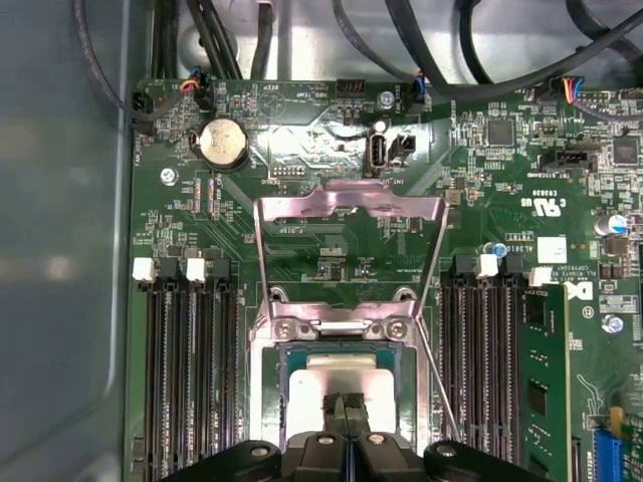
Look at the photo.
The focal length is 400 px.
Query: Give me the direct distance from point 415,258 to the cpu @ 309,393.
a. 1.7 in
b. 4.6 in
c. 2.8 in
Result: c
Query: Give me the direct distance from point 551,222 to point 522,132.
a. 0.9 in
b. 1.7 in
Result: b
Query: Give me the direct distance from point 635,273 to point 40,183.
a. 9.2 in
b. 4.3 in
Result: a
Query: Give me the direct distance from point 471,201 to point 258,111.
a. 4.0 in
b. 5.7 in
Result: a
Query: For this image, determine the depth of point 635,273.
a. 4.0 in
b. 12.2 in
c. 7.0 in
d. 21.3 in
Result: c
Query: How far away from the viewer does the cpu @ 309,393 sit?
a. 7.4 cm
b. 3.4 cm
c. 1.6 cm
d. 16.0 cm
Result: d
